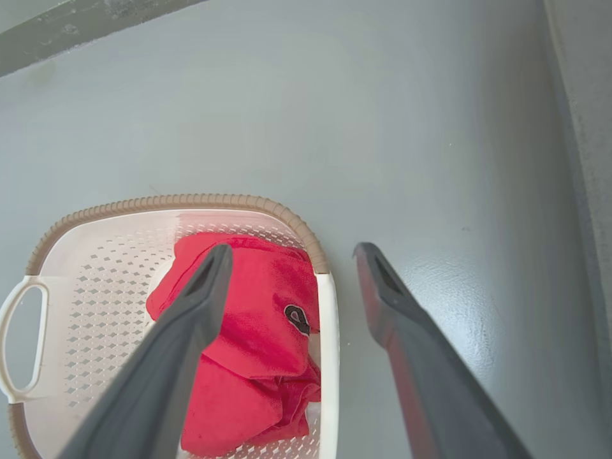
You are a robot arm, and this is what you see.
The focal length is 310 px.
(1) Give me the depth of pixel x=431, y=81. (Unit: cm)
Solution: 34.3 cm.
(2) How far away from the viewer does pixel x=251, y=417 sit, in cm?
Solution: 25.1 cm, roughly.
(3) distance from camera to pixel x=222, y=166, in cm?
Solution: The camera is 39.4 cm from pixel x=222, y=166.
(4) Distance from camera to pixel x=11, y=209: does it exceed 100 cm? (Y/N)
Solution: N.
